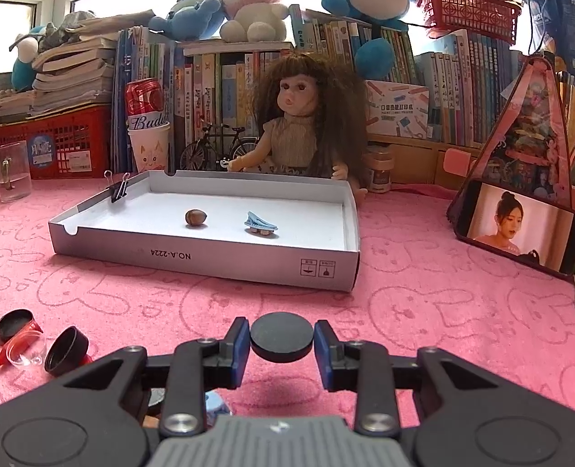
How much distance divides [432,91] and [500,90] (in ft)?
0.521

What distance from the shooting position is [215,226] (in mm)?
369

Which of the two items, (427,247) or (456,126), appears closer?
(427,247)

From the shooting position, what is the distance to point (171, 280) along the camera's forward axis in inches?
10.38

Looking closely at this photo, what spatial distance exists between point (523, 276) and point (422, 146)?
32.3 centimetres

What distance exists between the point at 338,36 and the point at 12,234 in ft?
2.057

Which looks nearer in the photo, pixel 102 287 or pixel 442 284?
pixel 102 287

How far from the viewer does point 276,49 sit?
21.36 inches

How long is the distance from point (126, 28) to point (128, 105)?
21.0 cm

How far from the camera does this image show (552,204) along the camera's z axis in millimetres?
306

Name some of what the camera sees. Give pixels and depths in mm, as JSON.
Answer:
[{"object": "flat black disc", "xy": [282, 336], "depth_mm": 145}]

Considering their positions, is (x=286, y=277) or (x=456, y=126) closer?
(x=286, y=277)

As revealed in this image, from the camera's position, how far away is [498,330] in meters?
0.215

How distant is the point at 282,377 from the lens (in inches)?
7.12

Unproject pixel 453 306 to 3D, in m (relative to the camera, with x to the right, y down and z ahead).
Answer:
(0.136, 0.059, 0.248)

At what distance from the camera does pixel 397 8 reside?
1.794 feet

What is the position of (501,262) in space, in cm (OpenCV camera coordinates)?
(24.2, 3.0, 32.5)

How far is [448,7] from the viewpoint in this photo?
0.487 m
